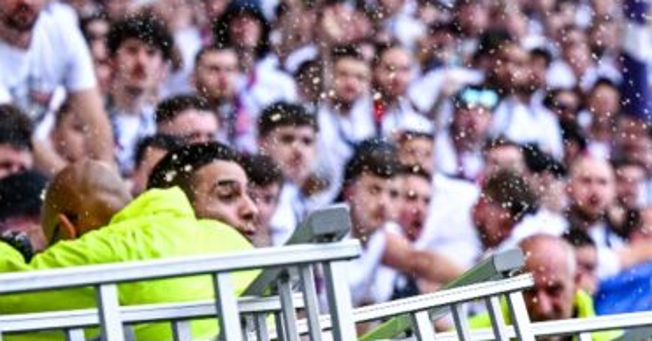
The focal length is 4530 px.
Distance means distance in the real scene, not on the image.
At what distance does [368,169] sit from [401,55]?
219 centimetres

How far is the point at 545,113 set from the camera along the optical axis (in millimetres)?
20580

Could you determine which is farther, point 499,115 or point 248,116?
point 499,115

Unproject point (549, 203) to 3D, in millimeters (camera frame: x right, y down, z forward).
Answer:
(891, 130, 18065)

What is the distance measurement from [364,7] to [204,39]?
1926mm

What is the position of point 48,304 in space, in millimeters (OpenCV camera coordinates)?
(-626, 303, 10244)

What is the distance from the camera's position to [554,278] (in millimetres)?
14001

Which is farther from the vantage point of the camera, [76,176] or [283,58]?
[283,58]

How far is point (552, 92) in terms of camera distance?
21100 mm

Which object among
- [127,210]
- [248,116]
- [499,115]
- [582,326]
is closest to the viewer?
[582,326]

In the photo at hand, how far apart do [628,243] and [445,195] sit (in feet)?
6.57

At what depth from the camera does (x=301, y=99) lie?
1777 cm

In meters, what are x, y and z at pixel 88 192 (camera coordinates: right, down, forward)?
(-0.61, 0.06, 11.69)

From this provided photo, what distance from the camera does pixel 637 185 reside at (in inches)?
816

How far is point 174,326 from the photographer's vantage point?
7.07m

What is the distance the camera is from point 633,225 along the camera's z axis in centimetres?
1996

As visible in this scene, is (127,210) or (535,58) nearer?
(127,210)

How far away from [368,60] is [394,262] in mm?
1851

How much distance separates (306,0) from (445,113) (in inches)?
32.3

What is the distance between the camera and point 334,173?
17013 mm

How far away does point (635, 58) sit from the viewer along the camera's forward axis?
2356 cm

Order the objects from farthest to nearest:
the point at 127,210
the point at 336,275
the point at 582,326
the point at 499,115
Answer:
the point at 499,115 > the point at 127,210 > the point at 582,326 > the point at 336,275

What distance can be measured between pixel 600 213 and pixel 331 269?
1231 centimetres
